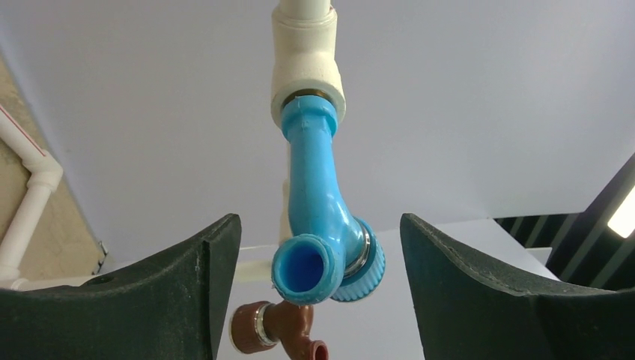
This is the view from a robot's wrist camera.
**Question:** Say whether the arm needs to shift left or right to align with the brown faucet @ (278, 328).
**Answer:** left

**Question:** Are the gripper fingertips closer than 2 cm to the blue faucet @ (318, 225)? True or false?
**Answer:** false

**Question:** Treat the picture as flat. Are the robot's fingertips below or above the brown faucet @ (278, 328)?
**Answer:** above

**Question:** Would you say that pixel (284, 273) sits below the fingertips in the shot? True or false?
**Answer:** true

